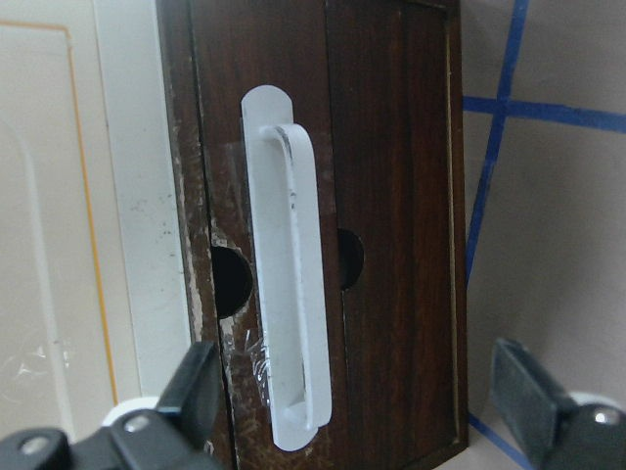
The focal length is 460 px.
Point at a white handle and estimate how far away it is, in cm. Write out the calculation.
Location: (279, 149)
Edges: (273, 86), (306, 444)
Size in the image = sqrt((306 - 273)^2 + (444 - 86)^2) = 360 px
True size: about 20.3 cm
Depth = focal length * true size / size in the image = 460 * 20.3 / 360 = 25.9 cm
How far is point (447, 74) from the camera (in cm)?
31.6
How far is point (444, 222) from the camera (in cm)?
32.6
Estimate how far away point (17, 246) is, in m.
0.19
